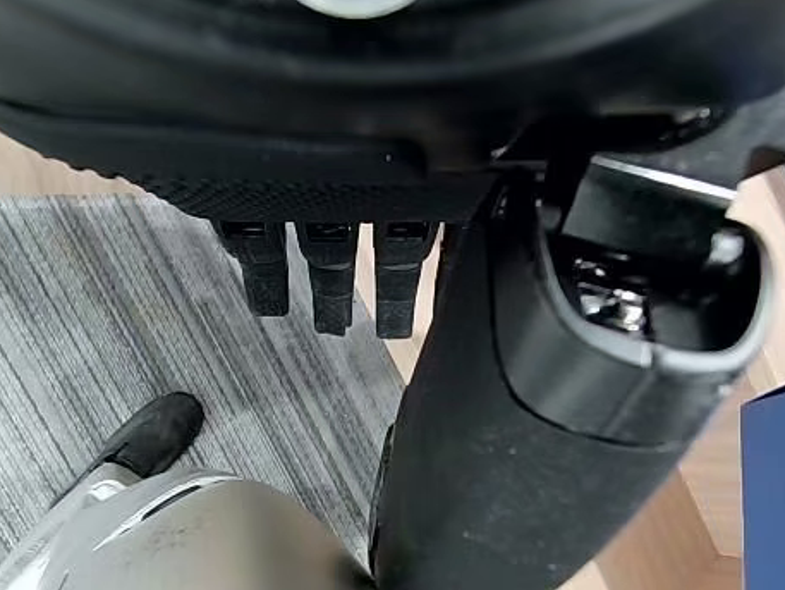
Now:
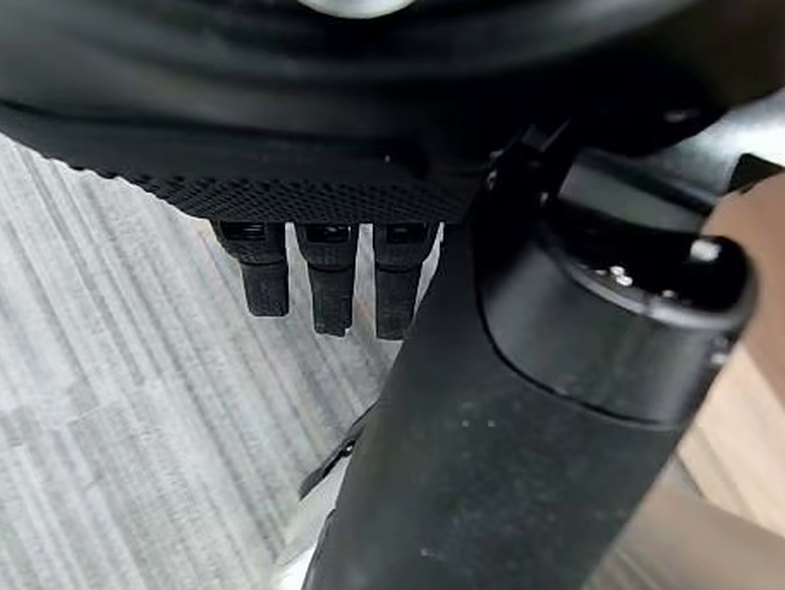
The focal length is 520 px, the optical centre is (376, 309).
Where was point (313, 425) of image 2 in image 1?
[58, 437]
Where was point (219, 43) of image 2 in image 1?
on the gripper
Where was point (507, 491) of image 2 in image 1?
on the gripper
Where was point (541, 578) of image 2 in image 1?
on the gripper
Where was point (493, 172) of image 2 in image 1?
on the gripper
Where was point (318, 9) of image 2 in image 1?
moved
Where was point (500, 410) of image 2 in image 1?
on the gripper
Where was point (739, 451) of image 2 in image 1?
hidden
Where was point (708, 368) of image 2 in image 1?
on the gripper
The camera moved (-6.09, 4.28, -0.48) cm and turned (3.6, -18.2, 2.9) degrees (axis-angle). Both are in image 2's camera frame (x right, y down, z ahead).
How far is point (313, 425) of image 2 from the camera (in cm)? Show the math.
In image 1: (58, 437)
Lens distortion: small
Corrected for the turn = (58, 437) rotated by (-3.6, 18.2, -2.9) degrees = (257, 465)
Parallax in x = 257 - 313 = -56 px
Pixels from centre = 257 - 376 = -119 px
Depth = (focal length · move right - pixels from centre · move ahead) / parallax = (520 · (-6.09) - (-119) · (-0.48)) / (-56) = (-3166.8 - 57.12) / (-56) = -3223.92 / (-56) = 57.6 cm
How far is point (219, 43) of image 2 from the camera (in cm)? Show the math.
In image 1: it moves with the camera, so can't triangulate
Depth by eye ≈ 4.6 cm
